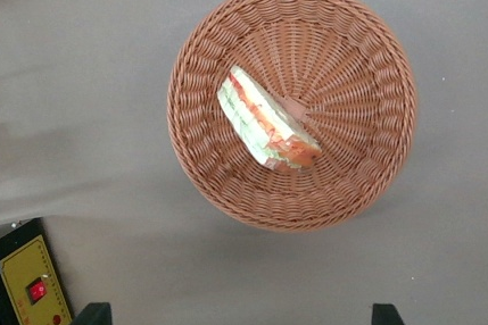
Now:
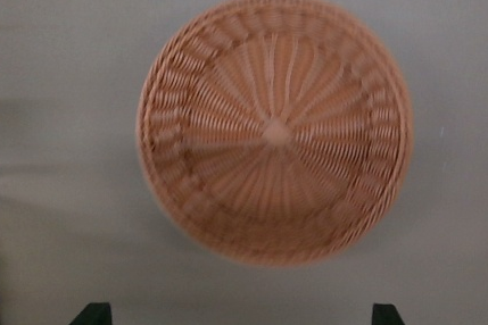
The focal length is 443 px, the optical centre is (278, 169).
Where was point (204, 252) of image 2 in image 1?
[248, 233]
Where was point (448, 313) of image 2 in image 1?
[486, 248]
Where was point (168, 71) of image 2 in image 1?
[187, 73]
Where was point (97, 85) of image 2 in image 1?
[127, 101]
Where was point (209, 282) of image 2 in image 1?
[259, 259]
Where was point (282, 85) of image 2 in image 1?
[289, 66]
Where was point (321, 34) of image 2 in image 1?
[314, 13]
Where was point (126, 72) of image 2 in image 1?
[150, 84]
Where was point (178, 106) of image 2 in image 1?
[200, 103]
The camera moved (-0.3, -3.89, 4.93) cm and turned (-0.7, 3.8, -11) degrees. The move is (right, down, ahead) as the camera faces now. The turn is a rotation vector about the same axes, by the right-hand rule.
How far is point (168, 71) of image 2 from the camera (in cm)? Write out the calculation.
Match in image 1: (187, 73)
Lens distortion: small
Without the rotation = (187, 73) rotated by (0.7, -3.8, 11) degrees = (177, 47)
Shift in y = 47 - 71 = -24 px
Pixels from centre = 47 - 169 = -122 px
Depth = (focal length · move down - pixels from centre · move ahead) / shift = (443 · (-3.89) - (-122) · 4.93) / (-24) = (-1723.27 - (-601.46)) / (-24) = -1121.81 / (-24) = 46.7 cm
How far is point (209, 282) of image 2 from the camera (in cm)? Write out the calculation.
Match in image 1: (259, 259)
Lens distortion: small
Without the rotation = (259, 259) rotated by (0.7, -3.8, 11) degrees = (213, 246)
Shift in y = 246 - 282 = -36 px
Pixels from centre = 246 - 169 = 77 px
Depth = (focal length · move down - pixels from centre · move ahead) / shift = (443 · (-3.89) - 77 · 4.93) / (-36) = (-1723.27 - 379.61) / (-36) = -2102.88 / (-36) = 58.4 cm
